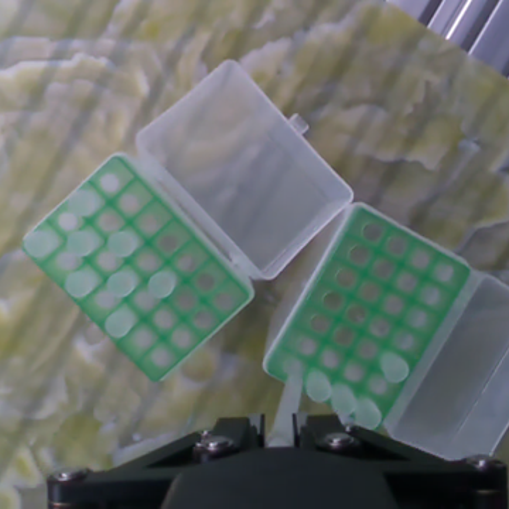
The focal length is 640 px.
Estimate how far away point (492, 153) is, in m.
0.533
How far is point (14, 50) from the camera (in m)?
0.512
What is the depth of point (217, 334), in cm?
54.1
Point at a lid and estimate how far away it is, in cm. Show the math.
Location: (233, 163)
Edge pixels: (178, 102), (309, 240)
Apparent span = sqrt((309 - 178)^2 + (240 - 102)^2) = 190 px
Real span: about 15.3 cm
Distance = focal length * real span / apparent span = 640 * 15.3 / 190 = 51.5 cm
